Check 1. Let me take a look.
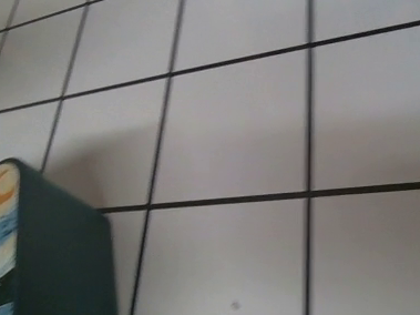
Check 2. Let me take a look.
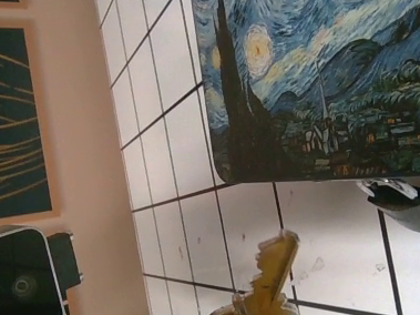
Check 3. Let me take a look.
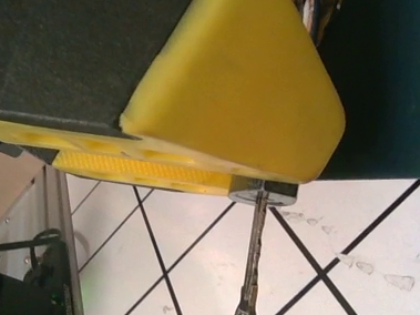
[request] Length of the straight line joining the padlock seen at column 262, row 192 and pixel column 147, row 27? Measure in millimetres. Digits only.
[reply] 42
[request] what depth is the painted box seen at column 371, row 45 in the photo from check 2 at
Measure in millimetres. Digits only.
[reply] 142
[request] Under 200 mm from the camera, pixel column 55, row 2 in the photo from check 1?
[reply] No
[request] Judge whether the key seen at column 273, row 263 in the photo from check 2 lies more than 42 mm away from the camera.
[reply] Yes
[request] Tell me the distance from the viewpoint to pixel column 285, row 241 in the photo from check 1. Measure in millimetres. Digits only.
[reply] 223
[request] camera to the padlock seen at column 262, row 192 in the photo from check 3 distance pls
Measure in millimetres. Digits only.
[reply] 90
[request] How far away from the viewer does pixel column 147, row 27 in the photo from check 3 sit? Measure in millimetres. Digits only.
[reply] 63
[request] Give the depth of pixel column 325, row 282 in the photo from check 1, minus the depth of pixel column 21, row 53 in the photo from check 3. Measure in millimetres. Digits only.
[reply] 140
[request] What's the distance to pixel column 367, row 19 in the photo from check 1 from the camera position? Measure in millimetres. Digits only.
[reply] 265
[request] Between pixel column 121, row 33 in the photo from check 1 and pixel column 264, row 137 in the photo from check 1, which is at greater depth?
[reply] pixel column 121, row 33 in the photo from check 1
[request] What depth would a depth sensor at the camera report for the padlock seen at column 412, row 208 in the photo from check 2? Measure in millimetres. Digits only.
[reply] 187
